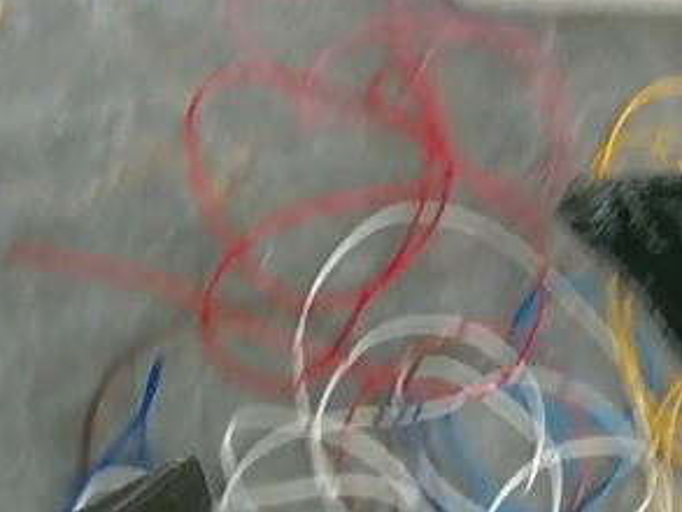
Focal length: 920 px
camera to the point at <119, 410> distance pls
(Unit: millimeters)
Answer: About 305 mm.
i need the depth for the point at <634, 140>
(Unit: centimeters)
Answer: About 42.2 cm.
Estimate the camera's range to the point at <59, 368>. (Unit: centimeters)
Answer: About 30.2 cm.
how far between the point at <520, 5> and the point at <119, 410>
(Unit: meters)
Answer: About 0.247 m.
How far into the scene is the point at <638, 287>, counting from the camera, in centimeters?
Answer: About 23.9 cm.
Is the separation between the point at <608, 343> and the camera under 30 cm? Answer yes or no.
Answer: No.
